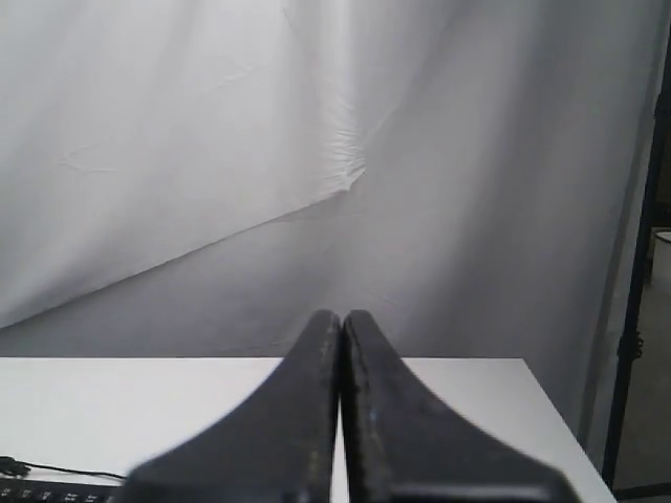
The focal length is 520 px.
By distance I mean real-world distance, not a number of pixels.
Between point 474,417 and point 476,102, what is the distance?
0.49 metres

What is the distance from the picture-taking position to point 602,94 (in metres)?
0.84

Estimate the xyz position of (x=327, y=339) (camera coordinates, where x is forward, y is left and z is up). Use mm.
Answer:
(99, 1, -21)

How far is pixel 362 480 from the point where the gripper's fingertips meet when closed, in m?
0.06

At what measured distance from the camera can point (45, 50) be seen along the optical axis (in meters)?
0.80

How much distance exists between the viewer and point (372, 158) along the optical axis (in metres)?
0.86

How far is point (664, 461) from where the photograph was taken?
100.9cm

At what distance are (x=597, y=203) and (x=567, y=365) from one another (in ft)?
1.04

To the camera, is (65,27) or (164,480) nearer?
(164,480)

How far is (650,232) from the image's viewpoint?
2.903 ft

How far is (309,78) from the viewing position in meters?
0.82

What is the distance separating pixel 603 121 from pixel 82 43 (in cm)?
83.6

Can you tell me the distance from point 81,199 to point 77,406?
38.3 cm

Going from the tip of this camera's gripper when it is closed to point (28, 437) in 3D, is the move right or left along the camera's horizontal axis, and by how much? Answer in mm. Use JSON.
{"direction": "left", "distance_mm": 337}

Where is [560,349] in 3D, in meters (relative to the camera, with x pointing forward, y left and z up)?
(0.980, -0.425, -0.223)

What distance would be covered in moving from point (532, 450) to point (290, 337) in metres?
0.51

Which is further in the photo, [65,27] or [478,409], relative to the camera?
[65,27]

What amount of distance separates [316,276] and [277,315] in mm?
109

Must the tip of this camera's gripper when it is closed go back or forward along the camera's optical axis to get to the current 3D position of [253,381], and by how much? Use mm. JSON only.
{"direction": "forward", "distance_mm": 561}

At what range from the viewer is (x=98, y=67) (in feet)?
2.66

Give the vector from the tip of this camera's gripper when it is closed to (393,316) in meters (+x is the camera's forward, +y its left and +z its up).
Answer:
(0.835, -0.108, -0.125)

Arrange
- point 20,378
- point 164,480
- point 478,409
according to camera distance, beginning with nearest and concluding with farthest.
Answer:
point 164,480, point 478,409, point 20,378

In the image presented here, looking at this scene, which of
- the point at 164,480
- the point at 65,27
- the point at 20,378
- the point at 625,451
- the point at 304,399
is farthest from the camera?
the point at 625,451

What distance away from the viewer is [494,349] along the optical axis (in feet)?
3.21

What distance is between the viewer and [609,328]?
3.190 ft

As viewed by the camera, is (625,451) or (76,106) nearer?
(76,106)

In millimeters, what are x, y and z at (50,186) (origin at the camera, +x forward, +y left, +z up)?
(872, 474, 75)
